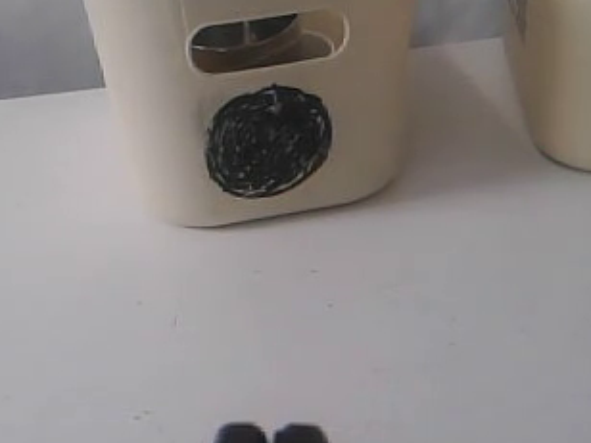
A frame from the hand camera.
### need distance pixel <494, 183> to pixel <127, 54>
I need it in mm. Answer in JSON.
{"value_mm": 222}

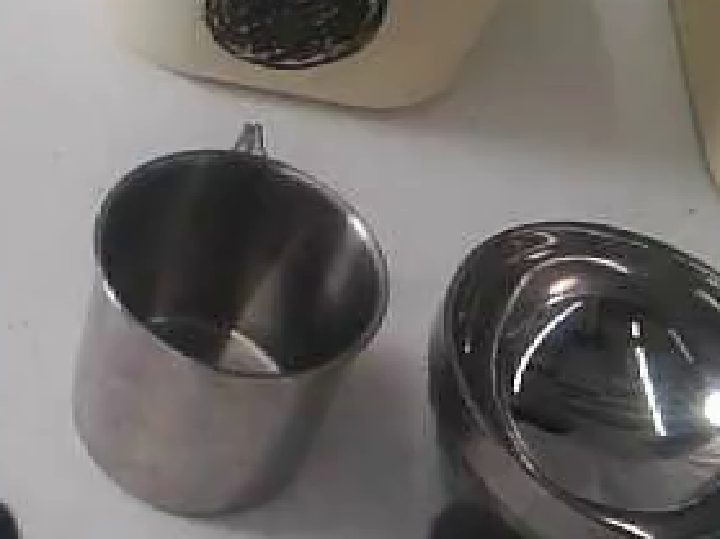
### need distance pixel <40, 9> to pixel <504, 217>
I need it in mm. Answer in JSON.
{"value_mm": 209}

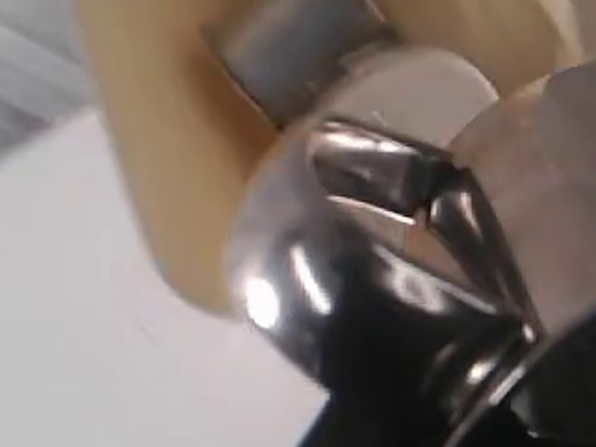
### need distance pixel <266, 390> to pixel <494, 60>
I need it in mm. Answer in JSON.
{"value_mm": 204}

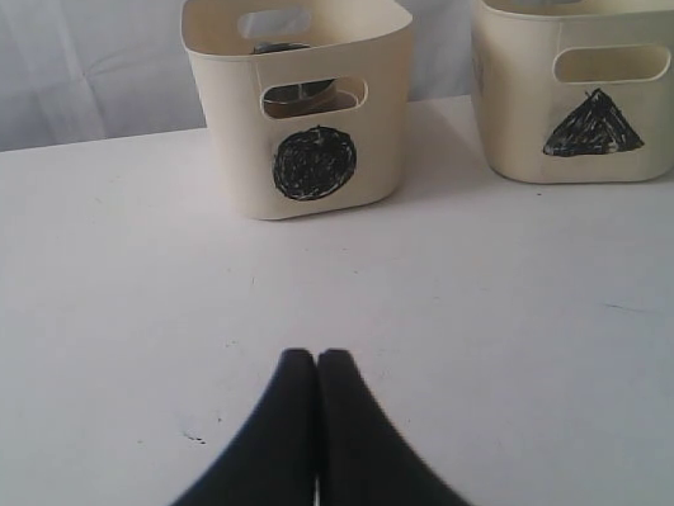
### need distance pixel <138, 98> to pixel <95, 485>
I need it in mm. Answer in JSON.
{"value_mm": 541}

